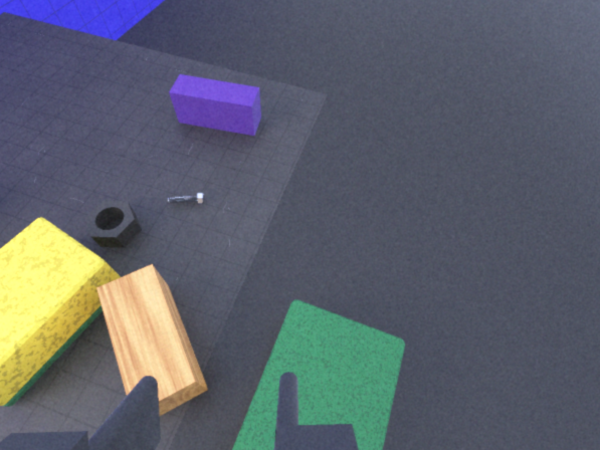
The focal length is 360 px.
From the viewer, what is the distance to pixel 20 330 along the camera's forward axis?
0.201 m

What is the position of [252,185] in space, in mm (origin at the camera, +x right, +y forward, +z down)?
(-41, 311, -35)

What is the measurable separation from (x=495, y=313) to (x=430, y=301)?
0.156ft

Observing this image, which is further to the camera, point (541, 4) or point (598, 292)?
point (541, 4)

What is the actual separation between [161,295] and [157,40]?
0.332 meters

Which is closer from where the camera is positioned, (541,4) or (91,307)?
(91,307)

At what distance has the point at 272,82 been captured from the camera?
383 mm

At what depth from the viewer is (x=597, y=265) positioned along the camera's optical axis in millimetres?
284

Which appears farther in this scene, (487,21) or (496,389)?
(487,21)

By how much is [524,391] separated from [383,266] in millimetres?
121

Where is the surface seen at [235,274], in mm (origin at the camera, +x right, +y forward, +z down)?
(-49, 268, 37)

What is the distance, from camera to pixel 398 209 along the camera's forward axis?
0.305 meters

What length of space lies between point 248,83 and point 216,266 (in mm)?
213

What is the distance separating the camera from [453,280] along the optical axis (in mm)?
273

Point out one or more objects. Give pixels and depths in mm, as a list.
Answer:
- sponge (329,384): 200 mm
- nut (109,216): 281 mm
- bolt (188,199): 294 mm
- block (151,336): 205 mm

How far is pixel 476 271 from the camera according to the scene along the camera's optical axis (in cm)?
27.7

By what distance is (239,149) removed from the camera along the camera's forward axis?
332 mm

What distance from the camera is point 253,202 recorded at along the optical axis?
0.991 feet
